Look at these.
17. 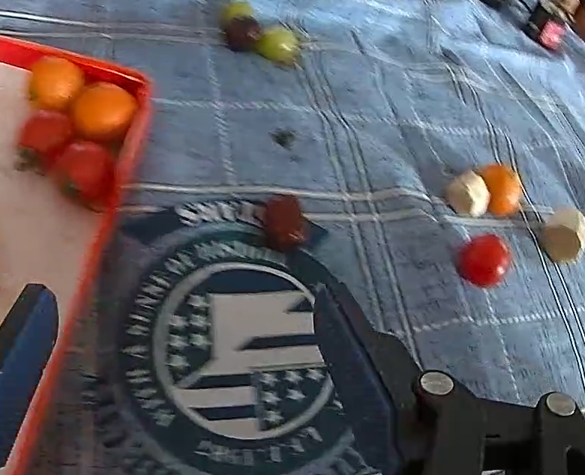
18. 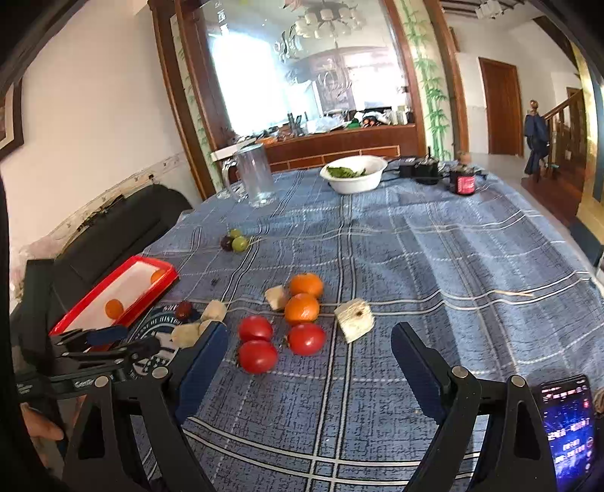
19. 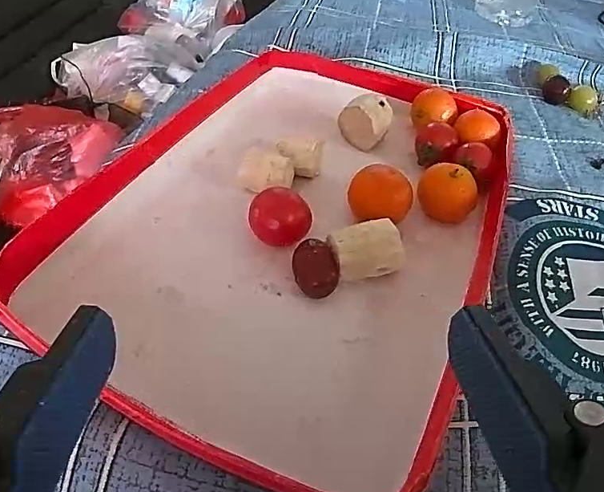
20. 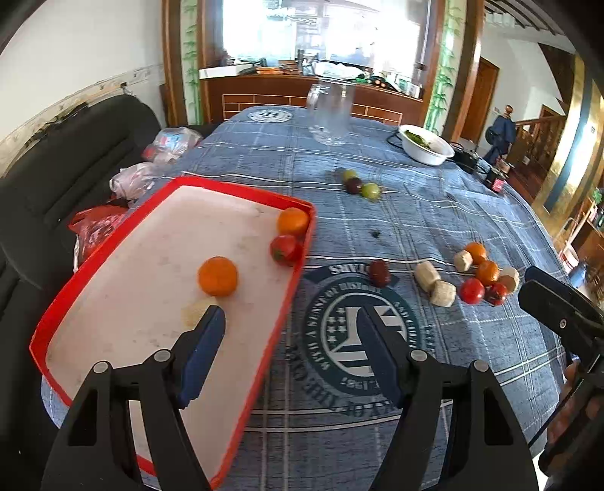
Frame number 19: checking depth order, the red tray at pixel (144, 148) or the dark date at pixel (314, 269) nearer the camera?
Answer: The dark date
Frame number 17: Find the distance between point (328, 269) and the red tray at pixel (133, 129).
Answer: 0.124 meters
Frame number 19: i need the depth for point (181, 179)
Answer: 0.299 meters
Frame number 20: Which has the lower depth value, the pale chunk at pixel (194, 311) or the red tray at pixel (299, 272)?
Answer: The pale chunk
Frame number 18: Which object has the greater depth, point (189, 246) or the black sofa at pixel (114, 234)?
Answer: The black sofa at pixel (114, 234)
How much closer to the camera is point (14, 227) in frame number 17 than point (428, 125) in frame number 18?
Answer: 0.809 meters
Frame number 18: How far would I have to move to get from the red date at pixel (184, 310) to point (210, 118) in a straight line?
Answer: 1.477 meters
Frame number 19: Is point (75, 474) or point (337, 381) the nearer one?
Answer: Point (75, 474)
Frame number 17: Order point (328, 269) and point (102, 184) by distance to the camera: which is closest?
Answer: Point (102, 184)
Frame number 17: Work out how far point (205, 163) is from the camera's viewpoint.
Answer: 0.254 meters
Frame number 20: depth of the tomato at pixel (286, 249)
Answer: 0.220 meters
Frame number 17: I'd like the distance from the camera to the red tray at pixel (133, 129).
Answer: 0.219 meters
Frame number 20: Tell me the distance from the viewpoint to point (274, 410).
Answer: 0.143 meters
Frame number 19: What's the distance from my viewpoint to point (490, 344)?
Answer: 0.098 meters
